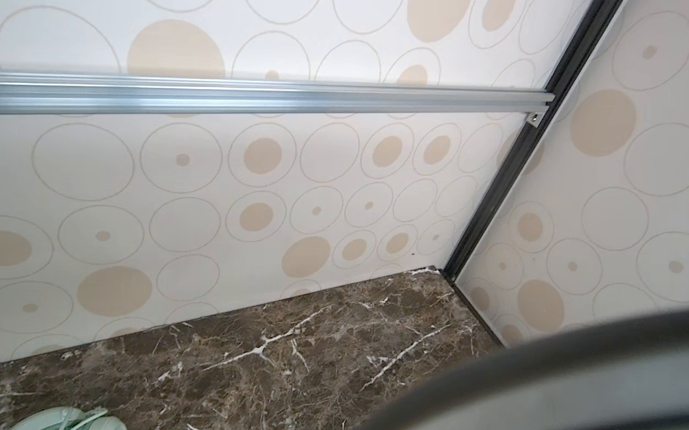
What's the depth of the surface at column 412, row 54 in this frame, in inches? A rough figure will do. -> 22 in
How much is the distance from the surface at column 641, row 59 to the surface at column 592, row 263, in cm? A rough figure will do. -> 33 cm
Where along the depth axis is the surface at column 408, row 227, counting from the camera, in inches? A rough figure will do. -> 32 in
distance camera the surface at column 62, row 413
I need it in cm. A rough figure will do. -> 43 cm
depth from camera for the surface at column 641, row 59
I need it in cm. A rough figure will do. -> 62 cm
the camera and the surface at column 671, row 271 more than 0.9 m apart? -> No
